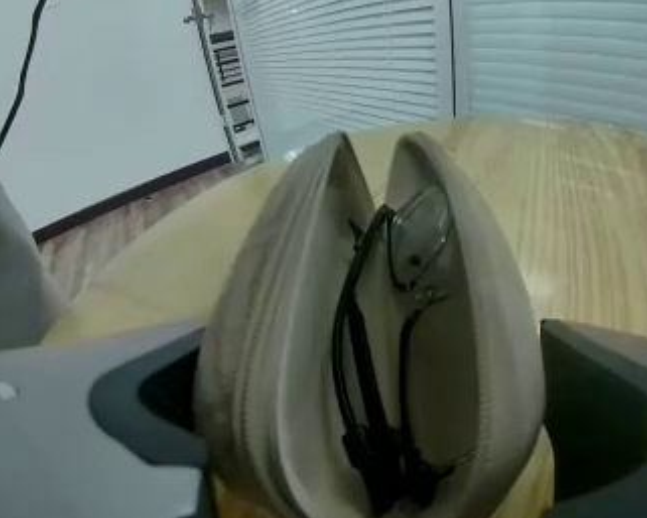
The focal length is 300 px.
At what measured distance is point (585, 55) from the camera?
223 mm

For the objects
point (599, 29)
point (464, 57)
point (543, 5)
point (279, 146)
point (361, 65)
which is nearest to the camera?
point (599, 29)

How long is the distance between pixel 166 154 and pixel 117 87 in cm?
56.2

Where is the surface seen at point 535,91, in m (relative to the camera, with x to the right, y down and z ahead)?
(0.290, -0.220, 0.309)

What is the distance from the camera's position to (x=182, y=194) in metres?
2.005

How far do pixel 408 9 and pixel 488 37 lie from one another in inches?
6.82

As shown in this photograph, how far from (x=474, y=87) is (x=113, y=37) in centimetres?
224.6

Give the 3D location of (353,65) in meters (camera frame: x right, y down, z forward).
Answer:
(0.056, -0.438, 0.600)

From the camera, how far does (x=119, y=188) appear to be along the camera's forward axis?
6.602ft

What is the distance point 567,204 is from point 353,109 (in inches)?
24.88

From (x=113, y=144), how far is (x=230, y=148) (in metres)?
0.825

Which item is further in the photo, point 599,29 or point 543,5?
point 543,5

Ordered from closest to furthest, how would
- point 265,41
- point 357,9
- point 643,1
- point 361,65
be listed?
1. point 643,1
2. point 357,9
3. point 361,65
4. point 265,41

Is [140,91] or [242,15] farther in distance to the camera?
[140,91]

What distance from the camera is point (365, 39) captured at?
0.522 meters

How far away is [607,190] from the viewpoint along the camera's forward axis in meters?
0.162

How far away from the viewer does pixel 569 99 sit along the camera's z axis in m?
0.275

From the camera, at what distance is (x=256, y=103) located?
4.148 ft

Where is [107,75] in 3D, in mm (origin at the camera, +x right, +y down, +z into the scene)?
(-1471, -1065, 1601)

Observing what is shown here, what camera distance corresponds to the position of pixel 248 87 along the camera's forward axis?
1248mm

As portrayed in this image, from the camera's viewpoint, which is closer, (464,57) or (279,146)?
(464,57)

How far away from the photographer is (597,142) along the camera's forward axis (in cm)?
21.8

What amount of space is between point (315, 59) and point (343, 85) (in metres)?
0.140
